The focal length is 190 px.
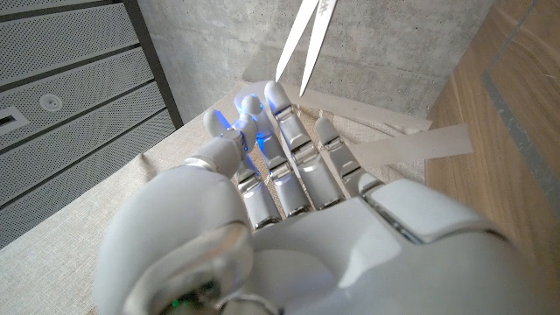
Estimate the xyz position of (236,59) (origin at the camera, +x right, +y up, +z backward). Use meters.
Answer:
(-0.202, 0.487, -1.009)

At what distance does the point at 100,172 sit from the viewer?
1.17 metres

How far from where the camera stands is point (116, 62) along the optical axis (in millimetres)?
1089

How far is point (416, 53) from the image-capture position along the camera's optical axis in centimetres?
66.5

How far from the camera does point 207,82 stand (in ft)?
3.91

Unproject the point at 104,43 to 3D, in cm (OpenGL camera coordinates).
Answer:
(-89.6, 57.1, -101.8)

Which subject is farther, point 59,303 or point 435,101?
point 435,101

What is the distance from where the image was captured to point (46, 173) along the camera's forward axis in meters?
0.97

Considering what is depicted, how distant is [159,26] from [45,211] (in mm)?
1085

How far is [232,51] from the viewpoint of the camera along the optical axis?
0.99m

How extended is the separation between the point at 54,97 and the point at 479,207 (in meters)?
1.54

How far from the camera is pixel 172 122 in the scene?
150.1 centimetres

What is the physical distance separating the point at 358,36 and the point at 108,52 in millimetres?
1248

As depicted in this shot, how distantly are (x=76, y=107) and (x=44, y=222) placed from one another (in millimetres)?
806

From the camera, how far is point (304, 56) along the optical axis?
84.7cm

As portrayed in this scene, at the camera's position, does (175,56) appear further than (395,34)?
Yes

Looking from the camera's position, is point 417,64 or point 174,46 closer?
point 417,64

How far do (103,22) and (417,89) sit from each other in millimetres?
1486

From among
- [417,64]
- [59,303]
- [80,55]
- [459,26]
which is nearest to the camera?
[59,303]

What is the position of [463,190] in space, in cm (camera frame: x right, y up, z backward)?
(36.8, -5.1, -38.2)

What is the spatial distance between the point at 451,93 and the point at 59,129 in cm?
165.2

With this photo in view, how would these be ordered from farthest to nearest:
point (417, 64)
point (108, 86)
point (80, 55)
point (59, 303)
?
point (108, 86) > point (80, 55) > point (417, 64) > point (59, 303)

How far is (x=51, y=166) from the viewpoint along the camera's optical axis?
973 millimetres
